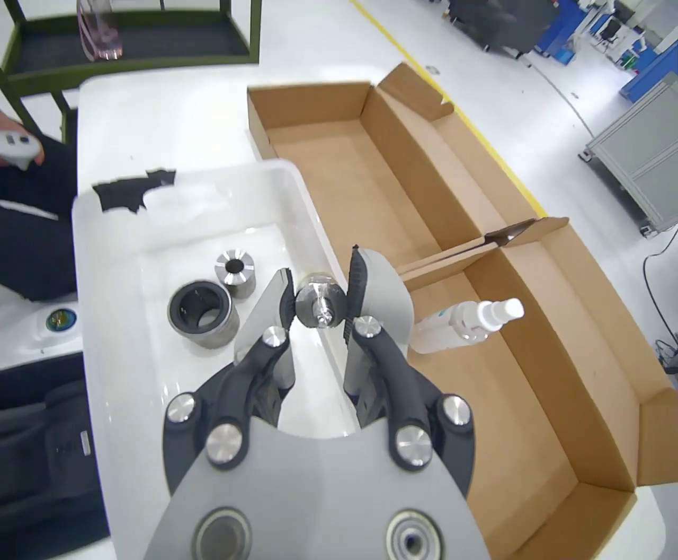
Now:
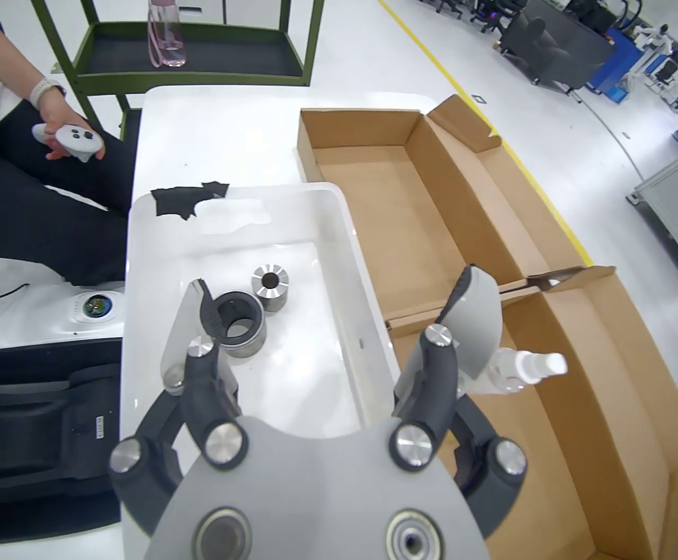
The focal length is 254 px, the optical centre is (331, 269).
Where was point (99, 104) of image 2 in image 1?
[35, 106]
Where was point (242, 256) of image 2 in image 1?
[204, 246]
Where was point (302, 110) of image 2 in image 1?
[249, 89]
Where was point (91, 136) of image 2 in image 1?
[27, 140]
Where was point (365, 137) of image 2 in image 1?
[318, 113]
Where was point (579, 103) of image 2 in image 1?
[528, 67]
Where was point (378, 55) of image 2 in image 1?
[328, 30]
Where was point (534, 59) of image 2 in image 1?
[483, 26]
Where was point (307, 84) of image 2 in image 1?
[255, 62]
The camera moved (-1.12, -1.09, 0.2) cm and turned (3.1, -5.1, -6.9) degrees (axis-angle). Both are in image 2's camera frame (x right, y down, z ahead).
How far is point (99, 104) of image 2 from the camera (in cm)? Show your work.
In image 1: (35, 106)
Lens distortion: too large to triangulate
Estimated depth: about 106.5 cm
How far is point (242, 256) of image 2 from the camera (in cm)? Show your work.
In image 1: (204, 246)
Lens distortion: small
Without the rotation = (204, 246) rotated by (-3.1, 5.1, 6.9) degrees = (234, 247)
Parallax in y = 247 - 256 = -9 px, too small to triangulate
Estimated depth: about 31.9 cm
